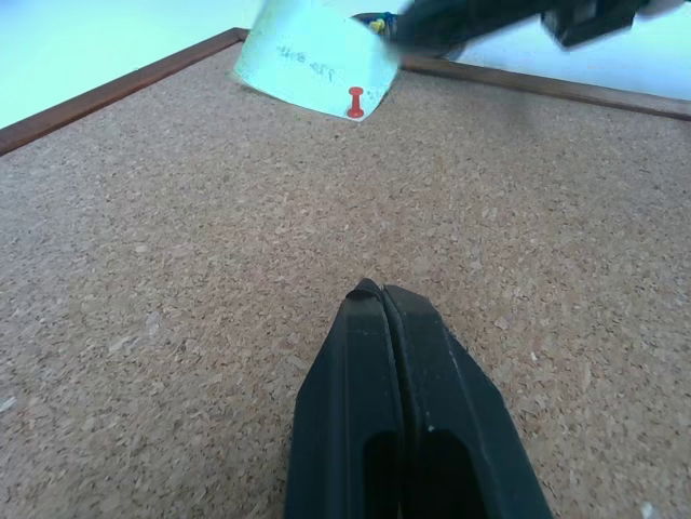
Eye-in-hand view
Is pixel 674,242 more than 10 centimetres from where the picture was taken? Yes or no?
Yes.

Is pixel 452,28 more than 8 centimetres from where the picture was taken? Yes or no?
Yes.

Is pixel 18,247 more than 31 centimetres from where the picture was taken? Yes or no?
No.

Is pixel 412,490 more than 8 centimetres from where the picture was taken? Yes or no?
No.

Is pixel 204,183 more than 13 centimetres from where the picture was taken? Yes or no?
Yes.

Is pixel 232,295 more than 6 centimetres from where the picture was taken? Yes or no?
Yes.

